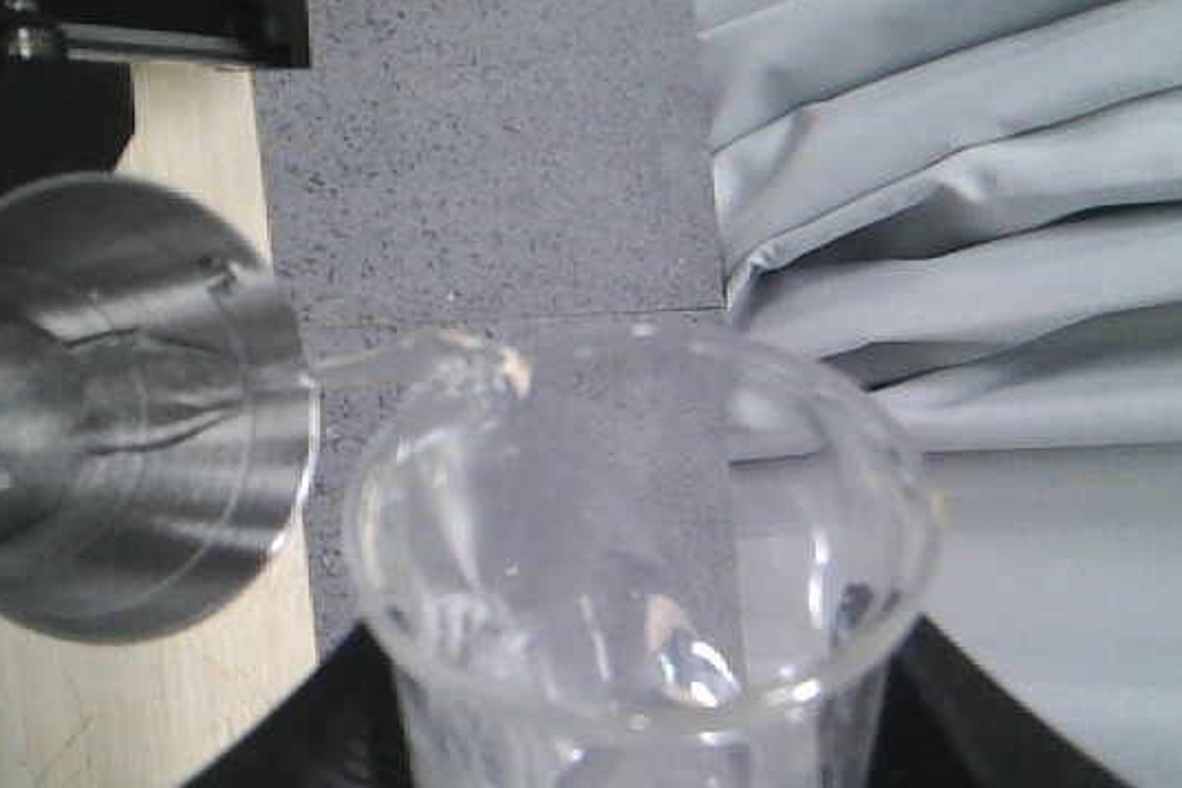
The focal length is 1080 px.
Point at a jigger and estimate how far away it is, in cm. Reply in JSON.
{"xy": [126, 400], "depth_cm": 12.8}
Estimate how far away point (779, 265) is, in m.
0.571
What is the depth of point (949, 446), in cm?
53.1
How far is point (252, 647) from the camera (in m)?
0.281
